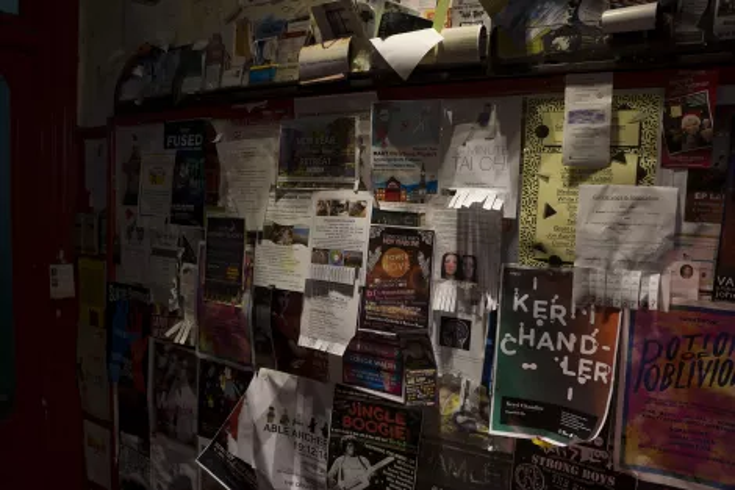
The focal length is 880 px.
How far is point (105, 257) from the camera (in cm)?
333.3
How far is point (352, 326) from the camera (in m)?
2.440
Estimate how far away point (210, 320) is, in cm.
283.9
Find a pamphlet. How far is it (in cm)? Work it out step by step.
Location: (551, 356)
Edges: (541, 270), (560, 443)
Apparent span = √((560 − 541)² + (443 − 270)²) = 174 px
Real span ≈ 42.8 cm
Distance = focal length × real span ÷ apparent span = 880 × 42.8 ÷ 174 = 216.5 cm
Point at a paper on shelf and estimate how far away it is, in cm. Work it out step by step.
Location: (407, 49)
Edges: (380, 55), (443, 38)
Apparent span = √((443 − 380)² + (55 − 38)²) = 65 px
Real span ≈ 16.5 cm
Distance = focal length × real span ÷ apparent span = 880 × 16.5 ÷ 65 = 223.4 cm
